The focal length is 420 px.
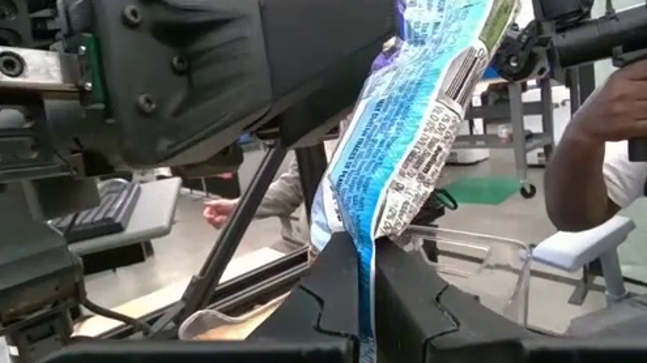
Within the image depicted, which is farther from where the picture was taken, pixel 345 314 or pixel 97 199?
pixel 97 199

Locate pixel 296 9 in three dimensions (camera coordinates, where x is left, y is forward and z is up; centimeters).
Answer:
(0.7, 11.0, 4.5)

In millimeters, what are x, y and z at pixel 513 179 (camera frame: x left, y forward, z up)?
(-1703, 3831, 19)

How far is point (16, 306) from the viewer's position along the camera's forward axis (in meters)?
0.38

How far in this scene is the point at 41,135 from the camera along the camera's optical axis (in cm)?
12.4

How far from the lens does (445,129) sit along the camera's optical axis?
101mm

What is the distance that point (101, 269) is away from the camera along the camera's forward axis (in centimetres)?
73.7

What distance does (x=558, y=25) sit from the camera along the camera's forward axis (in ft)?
1.45

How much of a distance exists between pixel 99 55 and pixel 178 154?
1.34 inches

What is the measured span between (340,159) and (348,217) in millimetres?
16

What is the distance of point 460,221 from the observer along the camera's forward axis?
10.331 ft

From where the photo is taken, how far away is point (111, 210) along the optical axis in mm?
831

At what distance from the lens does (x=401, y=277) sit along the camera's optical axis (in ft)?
0.26

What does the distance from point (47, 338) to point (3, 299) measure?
2.49 inches

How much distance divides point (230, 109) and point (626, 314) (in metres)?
0.90

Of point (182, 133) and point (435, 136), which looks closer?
point (435, 136)

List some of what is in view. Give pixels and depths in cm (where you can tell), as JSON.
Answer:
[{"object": "blue bar", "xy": [379, 226], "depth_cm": 9.6}, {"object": "person", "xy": [625, 156]}]

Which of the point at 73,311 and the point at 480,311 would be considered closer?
the point at 480,311
